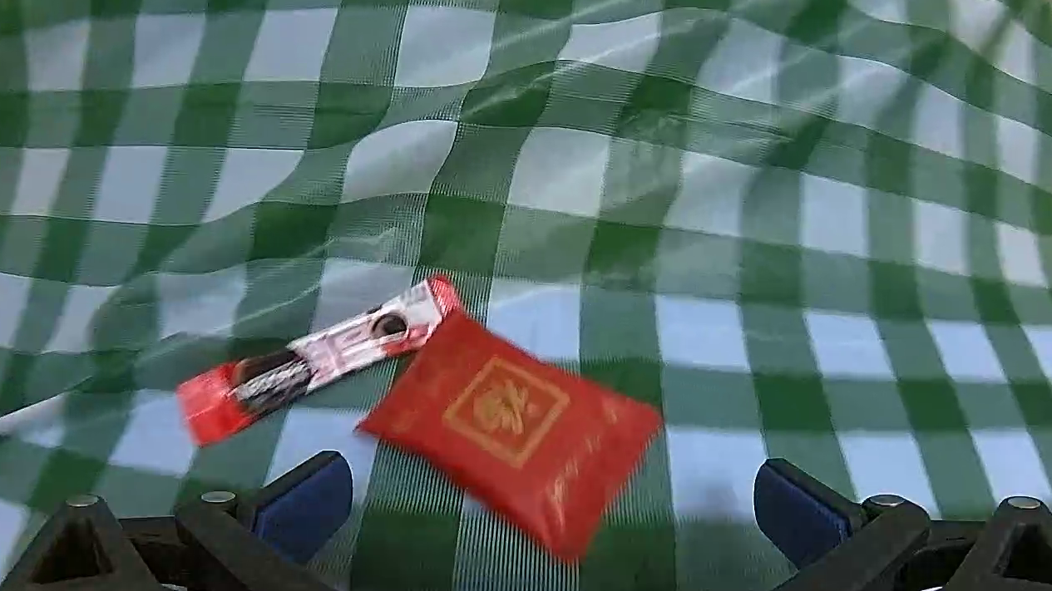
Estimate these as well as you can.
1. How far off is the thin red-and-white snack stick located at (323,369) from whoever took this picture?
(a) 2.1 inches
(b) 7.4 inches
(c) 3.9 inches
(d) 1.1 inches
(b)
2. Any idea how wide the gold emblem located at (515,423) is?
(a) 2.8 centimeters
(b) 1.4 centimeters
(a)
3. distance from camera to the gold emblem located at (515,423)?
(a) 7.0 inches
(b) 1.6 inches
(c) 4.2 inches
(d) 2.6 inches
(a)
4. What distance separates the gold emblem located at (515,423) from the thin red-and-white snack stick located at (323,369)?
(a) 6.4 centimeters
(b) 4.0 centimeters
(a)
